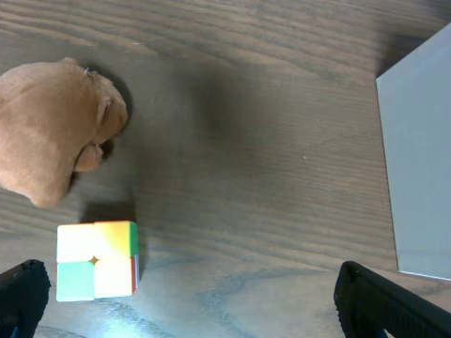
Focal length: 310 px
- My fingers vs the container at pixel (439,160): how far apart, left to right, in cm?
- Right by 18.5 centimeters.
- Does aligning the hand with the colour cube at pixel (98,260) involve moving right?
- No.
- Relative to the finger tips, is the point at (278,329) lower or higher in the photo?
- Lower.
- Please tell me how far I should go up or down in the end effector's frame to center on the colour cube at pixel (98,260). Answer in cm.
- Down by 7.2 centimeters.
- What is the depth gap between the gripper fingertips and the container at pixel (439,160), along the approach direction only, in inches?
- 5.2 inches.
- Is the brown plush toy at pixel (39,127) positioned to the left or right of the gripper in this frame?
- Left.
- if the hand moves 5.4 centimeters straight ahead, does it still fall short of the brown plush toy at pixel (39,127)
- Yes.
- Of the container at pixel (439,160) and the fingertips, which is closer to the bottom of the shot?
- The fingertips.
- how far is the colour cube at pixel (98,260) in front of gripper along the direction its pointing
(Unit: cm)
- 8.5 centimeters.
